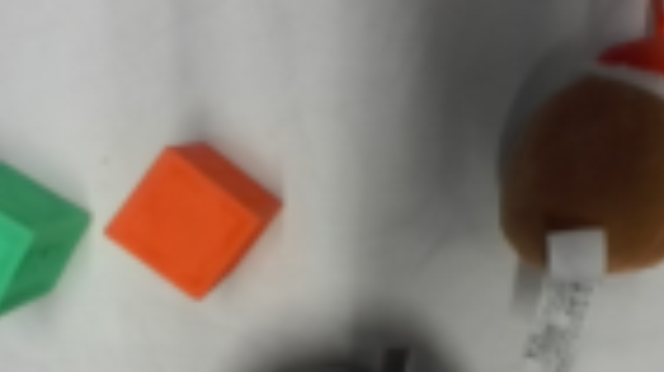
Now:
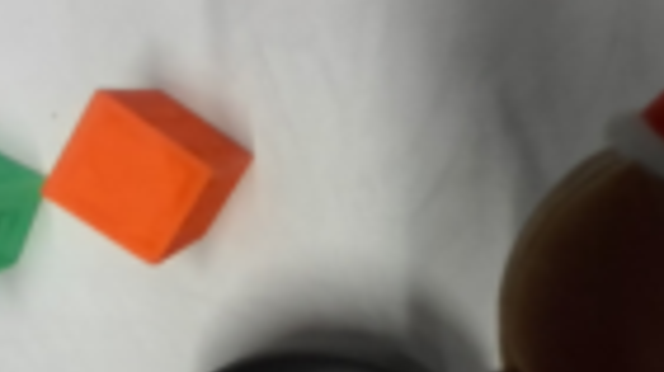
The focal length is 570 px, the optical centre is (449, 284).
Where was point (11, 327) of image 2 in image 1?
[39, 349]
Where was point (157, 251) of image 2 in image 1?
[202, 288]
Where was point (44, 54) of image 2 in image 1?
[103, 107]
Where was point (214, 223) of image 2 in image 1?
[242, 262]
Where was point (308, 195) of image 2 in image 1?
[331, 241]
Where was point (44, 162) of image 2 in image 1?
[91, 201]
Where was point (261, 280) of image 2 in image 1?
[281, 314]
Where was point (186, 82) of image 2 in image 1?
[229, 139]
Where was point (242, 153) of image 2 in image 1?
[273, 201]
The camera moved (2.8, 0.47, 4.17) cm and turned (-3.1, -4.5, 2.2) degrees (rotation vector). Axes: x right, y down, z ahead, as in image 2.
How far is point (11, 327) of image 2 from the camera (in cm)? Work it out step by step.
In image 1: (39, 349)
Lens distortion: small
Corrected for the turn = (39, 349) rotated by (3.1, 4.5, -2.2) degrees = (107, 329)
Disparity in x = 107 - 11 = 96 px
Pixels from centre = 107 - 449 = -342 px
Depth = (focal length * move right - pixels from centre * move ahead) / disparity = (570 * 2.8 - (-342) * 4.17) / 96 = (1596 - (-1426.14)) / 96 = 3022.14 / 96 = 31.5 cm
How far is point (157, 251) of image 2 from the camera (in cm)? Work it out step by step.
In image 1: (202, 288)
Lens distortion: small
Corrected for the turn = (202, 288) rotated by (3.1, 4.5, -2.2) degrees = (253, 266)
Disparity in x = 253 - 157 = 96 px
Pixels from centre = 253 - 449 = -196 px
Depth = (focal length * move right - pixels from centre * move ahead) / disparity = (570 * 2.8 - (-196) * 4.17) / 96 = (1596 - (-817.32)) / 96 = 2413.32 / 96 = 25.1 cm
